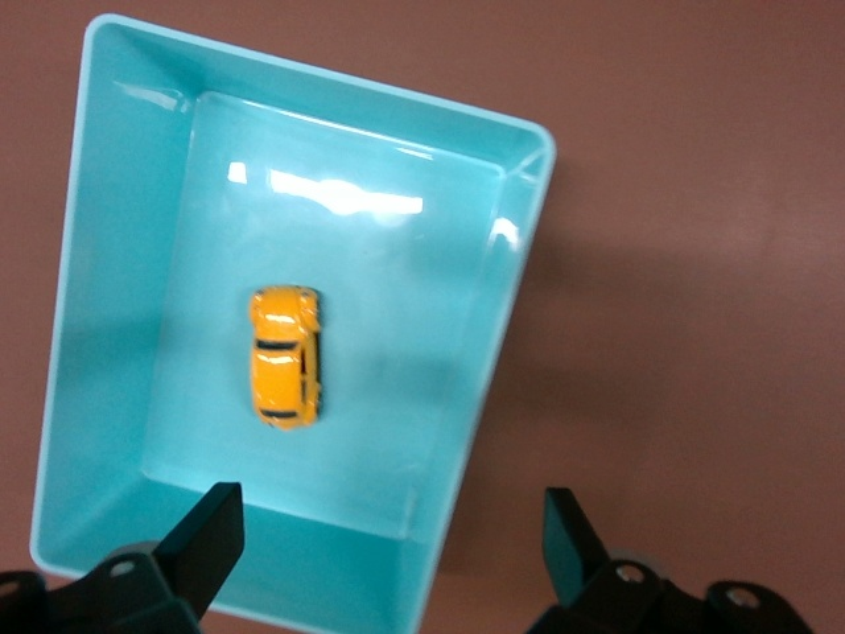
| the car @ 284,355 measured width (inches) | 2 |
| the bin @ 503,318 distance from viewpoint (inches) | 11 |
